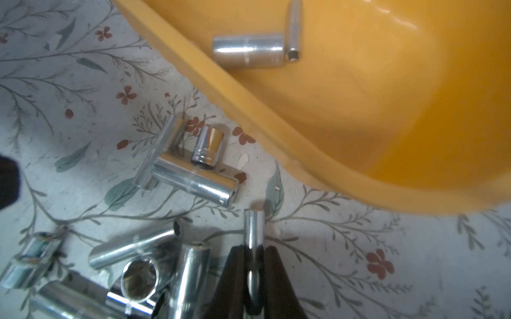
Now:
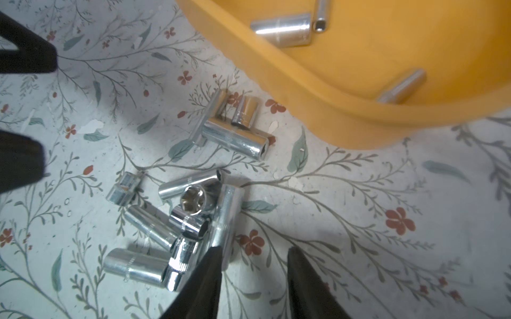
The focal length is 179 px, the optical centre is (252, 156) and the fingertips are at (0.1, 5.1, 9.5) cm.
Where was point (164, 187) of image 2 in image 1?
[98, 251]
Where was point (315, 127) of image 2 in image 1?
[289, 167]
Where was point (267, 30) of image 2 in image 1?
[234, 49]
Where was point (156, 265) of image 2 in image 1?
out of view
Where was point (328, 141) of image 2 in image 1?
[304, 182]
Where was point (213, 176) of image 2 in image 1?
[168, 232]
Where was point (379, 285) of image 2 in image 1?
out of view
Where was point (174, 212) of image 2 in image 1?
[114, 290]
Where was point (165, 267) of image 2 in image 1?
out of view
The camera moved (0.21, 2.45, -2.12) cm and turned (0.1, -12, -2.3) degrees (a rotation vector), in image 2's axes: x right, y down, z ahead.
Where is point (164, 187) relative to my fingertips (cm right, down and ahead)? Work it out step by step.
In image 1: (98, 251)
Lens distortion: small
Corrected for the turn = (98, 251) rotated by (-0.1, 12, 2.3) degrees = (151, 234)
Disparity in y = 234 - 187 = 47 px
Pixels from centre = 234 - 156 = 78 px
Depth = (focal length * move down - pixels from centre * move ahead) / disparity = (179 * 2.45 - 78 * (-2.12)) / 47 = (438.55 - (-165.36)) / 47 = 603.91 / 47 = 12.8 cm
Right of the camera = (x - centre x) * depth / focal length = (164 - 252) * 12.8 / 179 = -6.3 cm
Down from the camera = (y - centre y) * depth / focal length = (187 - 156) * 12.8 / 179 = 2.2 cm
Offset = (right, down, depth) - fingertips = (-6.3, 2.2, 12.8) - (0.1, 5.1, 9.5) = (-6.4, -2.9, 3.3) cm
Would closing now pinch that exact spot? no
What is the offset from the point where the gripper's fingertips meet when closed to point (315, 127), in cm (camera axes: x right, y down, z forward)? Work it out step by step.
In image 1: (289, 167)
Lens distortion: small
Corrected for the turn = (289, 167) rotated by (-0.1, 12, 2.3) degrees = (330, 170)
Disparity in y = 170 - 127 = 43 px
Pixels from centre = 170 - 156 = 14 px
Depth = (focal length * move down - pixels from centre * move ahead) / disparity = (179 * 2.45 - 14 * (-2.12)) / 43 = (438.55 - (-29.68)) / 43 = 468.23 / 43 = 10.9 cm
Right of the camera ≈ 3.8 cm
Down from the camera ≈ -1.6 cm
Offset = (right, down, depth) - fingertips = (3.8, -1.6, 10.9) - (0.1, 5.1, 9.5) = (3.7, -6.7, 1.4) cm
Would closing now pinch that exact spot? no
